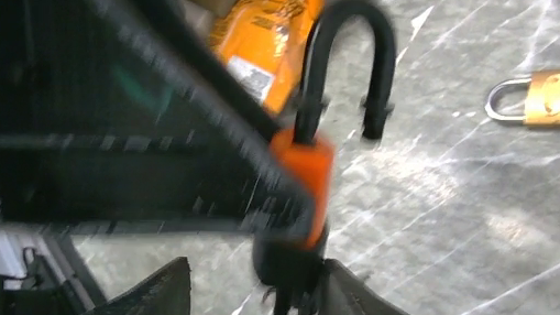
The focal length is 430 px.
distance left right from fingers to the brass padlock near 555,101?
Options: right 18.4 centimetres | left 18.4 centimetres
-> right 18.4 centimetres
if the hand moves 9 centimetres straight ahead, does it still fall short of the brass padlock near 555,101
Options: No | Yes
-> Yes
